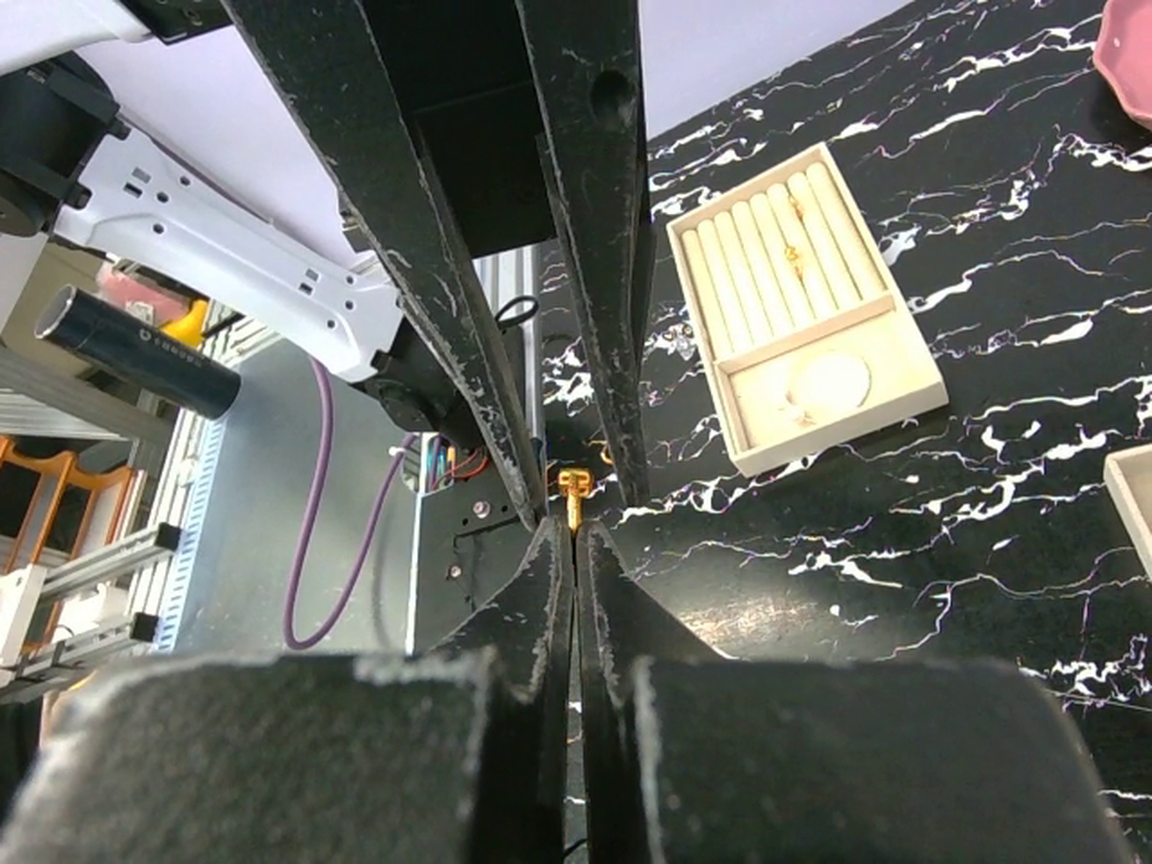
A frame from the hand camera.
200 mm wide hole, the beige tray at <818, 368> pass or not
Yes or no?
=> Yes.
